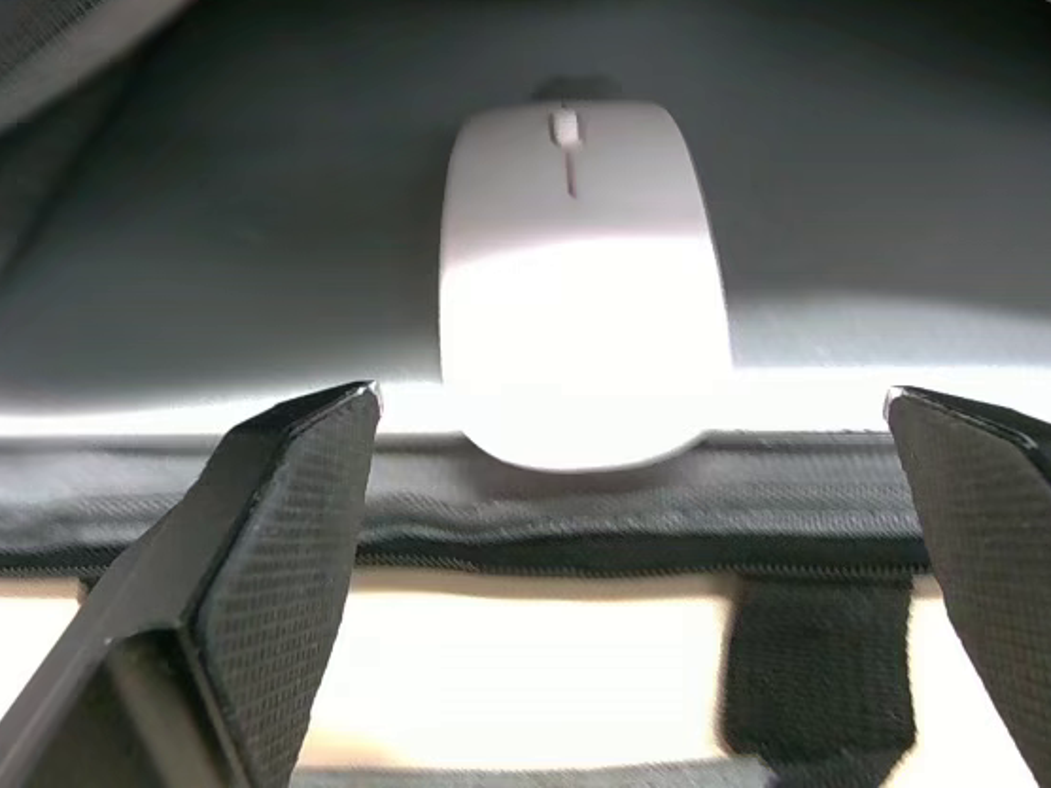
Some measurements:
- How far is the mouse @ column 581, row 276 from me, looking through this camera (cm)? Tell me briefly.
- Looking through the camera, the mouse @ column 581, row 276 is about 13.4 cm away.
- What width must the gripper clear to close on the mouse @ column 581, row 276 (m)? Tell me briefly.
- Measured across, the mouse @ column 581, row 276 comes to 0.051 m.
